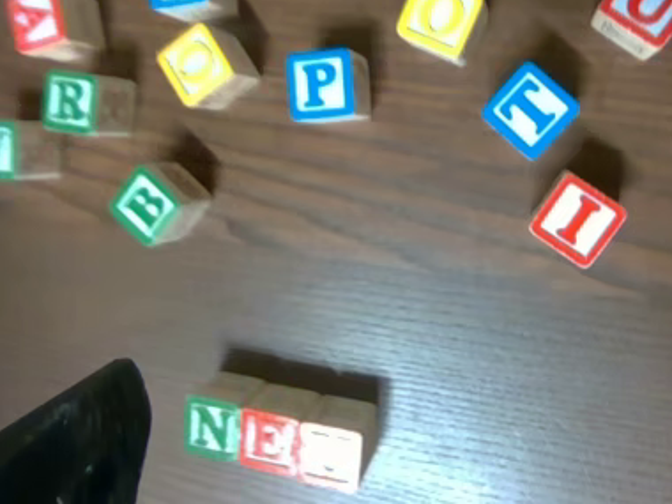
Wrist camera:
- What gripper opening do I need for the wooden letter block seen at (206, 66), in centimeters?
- ~3.8 centimetres.
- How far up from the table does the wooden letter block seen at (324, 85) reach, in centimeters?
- ~3.0 centimetres.
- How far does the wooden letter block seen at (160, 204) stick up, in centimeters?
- ~3.0 centimetres.
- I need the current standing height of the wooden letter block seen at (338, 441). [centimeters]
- ~3.1 centimetres.
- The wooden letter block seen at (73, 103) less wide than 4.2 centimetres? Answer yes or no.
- Yes.
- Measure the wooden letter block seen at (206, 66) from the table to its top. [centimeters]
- ~3.0 centimetres.
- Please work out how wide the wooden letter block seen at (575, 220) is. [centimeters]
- ~3.1 centimetres.
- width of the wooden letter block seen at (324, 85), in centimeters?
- ~3.6 centimetres.
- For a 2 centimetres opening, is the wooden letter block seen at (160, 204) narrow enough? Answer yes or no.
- No.
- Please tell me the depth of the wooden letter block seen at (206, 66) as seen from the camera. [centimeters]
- ~26.6 centimetres.
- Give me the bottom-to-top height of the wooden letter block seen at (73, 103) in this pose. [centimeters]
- ~3.0 centimetres.
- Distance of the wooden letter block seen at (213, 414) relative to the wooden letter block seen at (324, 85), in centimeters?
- ~16.7 centimetres.
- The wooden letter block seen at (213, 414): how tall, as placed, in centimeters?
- ~3.0 centimetres.
